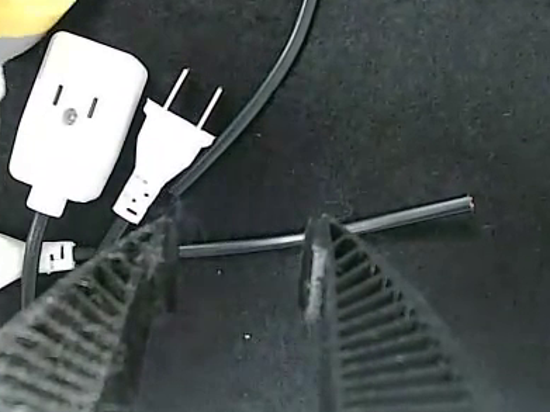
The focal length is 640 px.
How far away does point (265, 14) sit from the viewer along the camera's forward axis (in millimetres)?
206

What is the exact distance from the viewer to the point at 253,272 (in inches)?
8.22

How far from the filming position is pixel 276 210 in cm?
20.8

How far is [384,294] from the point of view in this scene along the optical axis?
10.7cm

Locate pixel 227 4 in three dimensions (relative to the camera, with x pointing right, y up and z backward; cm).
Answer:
(-1.6, 6.6, -20.6)

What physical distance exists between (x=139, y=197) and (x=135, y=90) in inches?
1.35

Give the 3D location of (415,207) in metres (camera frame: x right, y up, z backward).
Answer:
(0.044, 0.000, -0.207)

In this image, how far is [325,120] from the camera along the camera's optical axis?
0.207 m

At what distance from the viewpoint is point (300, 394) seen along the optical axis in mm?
210

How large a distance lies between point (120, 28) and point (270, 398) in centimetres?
13.0

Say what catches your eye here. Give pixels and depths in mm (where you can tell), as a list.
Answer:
- black cable (394, 217)
- free socket (69, 117): 192 mm

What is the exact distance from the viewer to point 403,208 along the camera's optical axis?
20.8 centimetres

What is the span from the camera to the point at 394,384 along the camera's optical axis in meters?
0.090

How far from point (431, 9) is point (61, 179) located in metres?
0.129
